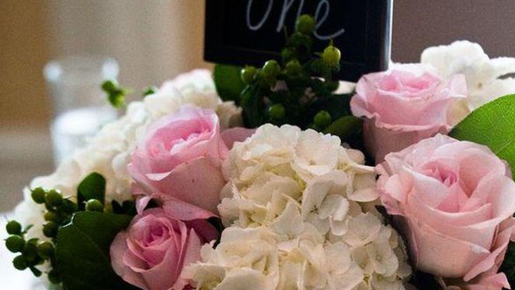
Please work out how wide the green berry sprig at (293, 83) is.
7.0 centimeters

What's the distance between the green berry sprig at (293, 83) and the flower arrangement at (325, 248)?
14.4 centimeters

